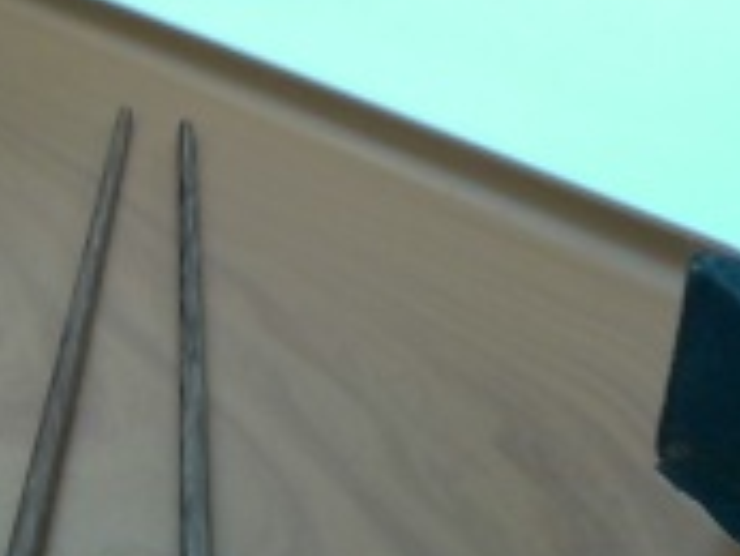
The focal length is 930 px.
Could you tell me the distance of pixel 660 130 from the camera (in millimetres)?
302

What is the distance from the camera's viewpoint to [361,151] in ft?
0.912

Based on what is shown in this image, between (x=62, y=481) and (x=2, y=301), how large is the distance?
0.057 m

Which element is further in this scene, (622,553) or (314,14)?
(314,14)

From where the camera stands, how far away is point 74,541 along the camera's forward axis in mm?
180

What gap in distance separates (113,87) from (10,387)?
124mm

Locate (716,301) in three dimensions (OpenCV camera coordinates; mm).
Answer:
(33, 2, 98)

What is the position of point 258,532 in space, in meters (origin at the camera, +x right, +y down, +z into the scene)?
(-0.023, 0.051, 0.187)

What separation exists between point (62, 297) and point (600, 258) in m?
0.139

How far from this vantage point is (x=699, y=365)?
10.2 cm

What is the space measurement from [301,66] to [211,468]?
16.3 cm

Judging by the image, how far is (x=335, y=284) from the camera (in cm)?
23.9

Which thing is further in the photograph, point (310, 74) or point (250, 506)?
point (310, 74)

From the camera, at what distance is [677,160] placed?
29.2cm

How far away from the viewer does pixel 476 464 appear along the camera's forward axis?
0.205 m

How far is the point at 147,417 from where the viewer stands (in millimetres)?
204

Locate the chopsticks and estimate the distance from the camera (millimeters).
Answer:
(79, 305), 223 millimeters

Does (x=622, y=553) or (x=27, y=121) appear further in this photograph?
(x=27, y=121)
